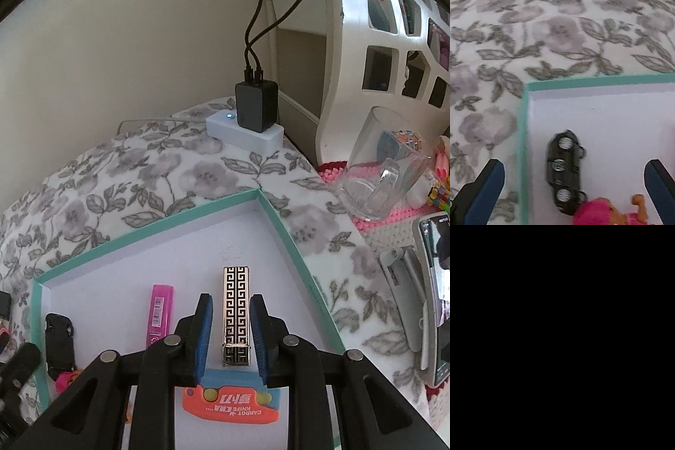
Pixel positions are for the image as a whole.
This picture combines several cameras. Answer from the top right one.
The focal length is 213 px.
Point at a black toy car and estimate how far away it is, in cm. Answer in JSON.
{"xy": [563, 172], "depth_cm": 16.7}
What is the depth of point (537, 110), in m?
0.229
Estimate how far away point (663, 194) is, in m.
0.079
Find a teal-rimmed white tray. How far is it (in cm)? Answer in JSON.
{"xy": [643, 78], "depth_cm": 22.1}
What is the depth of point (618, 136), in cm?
21.4
